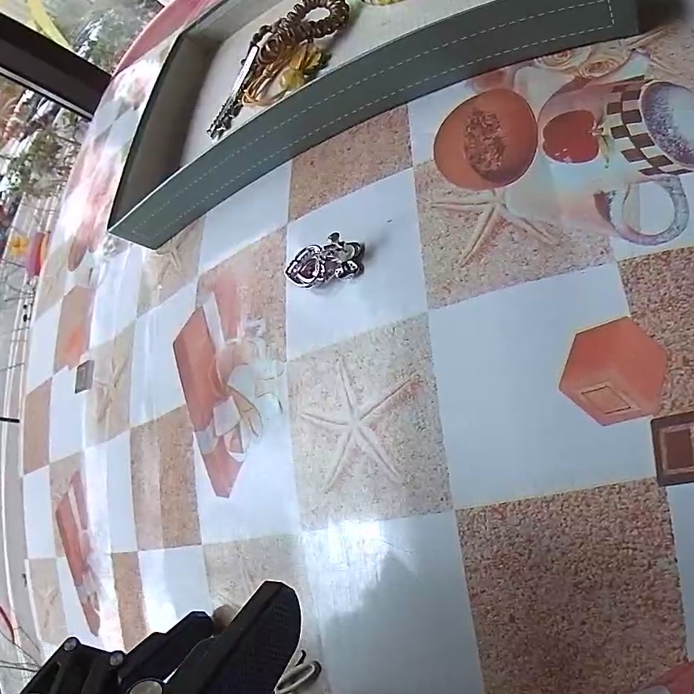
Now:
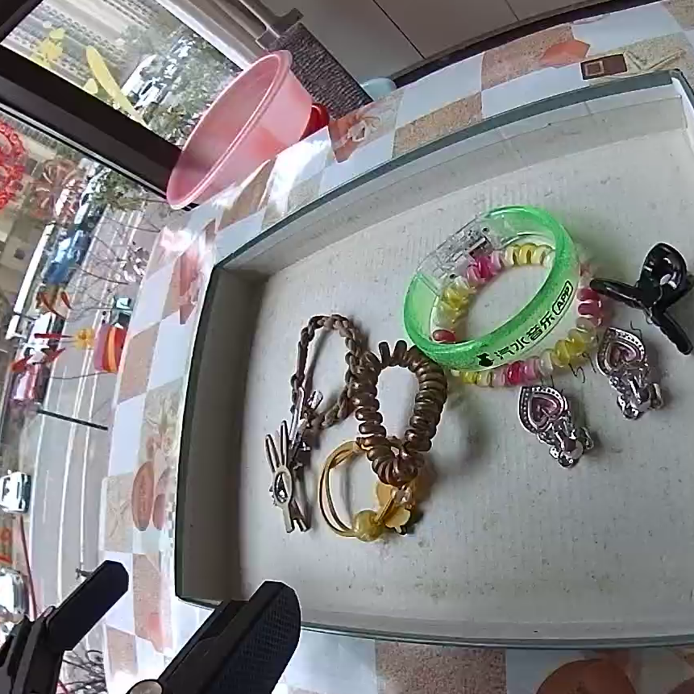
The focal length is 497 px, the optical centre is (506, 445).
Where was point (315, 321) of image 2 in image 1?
[265, 27]
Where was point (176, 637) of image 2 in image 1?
[93, 337]
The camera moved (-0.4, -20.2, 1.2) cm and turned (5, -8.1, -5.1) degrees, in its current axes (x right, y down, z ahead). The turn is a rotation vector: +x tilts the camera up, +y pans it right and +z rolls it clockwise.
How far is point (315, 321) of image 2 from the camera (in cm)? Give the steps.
Match in image 1: (265, 27)
Lens distortion: too large to triangulate
Estimated depth ≈ 23.8 cm
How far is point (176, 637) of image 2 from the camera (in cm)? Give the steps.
Match in image 1: (93, 337)
Lens distortion: too large to triangulate
Estimated depth ≈ 26.5 cm
